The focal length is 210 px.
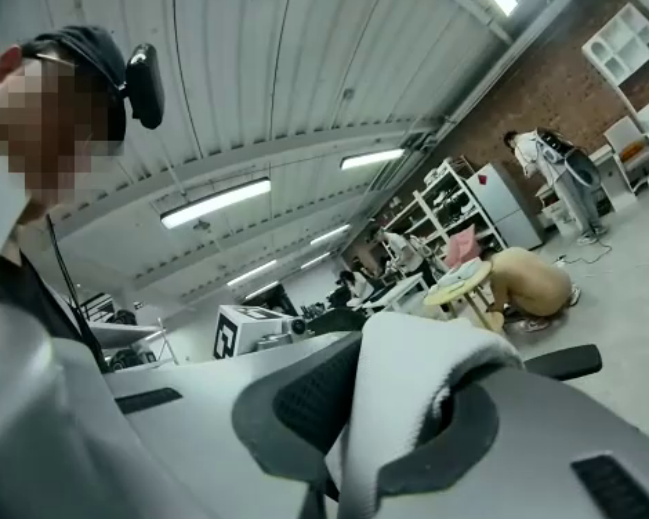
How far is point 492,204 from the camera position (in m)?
2.535

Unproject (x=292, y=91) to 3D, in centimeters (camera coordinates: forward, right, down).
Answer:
(166.0, -38.7, -158.1)

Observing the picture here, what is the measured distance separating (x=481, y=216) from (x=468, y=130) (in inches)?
65.00

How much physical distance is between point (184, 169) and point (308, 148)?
1.372 meters

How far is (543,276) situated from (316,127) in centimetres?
277.7

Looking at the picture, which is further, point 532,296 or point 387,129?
point 387,129

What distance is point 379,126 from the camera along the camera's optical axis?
2665 millimetres

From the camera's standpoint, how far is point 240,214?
11.140 ft

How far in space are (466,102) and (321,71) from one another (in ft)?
8.319

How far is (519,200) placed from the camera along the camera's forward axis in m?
2.205

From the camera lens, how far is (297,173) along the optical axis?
10.026ft

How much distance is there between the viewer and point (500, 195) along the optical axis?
2.345 m

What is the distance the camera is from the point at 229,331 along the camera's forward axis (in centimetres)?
20.9

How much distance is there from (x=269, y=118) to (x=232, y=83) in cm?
57.1

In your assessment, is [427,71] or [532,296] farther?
[427,71]

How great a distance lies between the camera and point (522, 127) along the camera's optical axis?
192.1cm

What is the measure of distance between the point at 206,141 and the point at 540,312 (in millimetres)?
3262

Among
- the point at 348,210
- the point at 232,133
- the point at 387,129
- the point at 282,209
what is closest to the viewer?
the point at 232,133

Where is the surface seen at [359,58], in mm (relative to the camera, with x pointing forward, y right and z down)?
(1500, 248, -1982)

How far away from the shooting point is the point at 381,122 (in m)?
2.667

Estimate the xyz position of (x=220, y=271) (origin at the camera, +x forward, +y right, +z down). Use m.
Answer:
(5.138, -2.583, 0.323)

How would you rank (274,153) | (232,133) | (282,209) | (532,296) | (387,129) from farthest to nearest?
1. (282,209)
2. (387,129)
3. (274,153)
4. (232,133)
5. (532,296)

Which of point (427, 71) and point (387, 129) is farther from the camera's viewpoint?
point (387, 129)
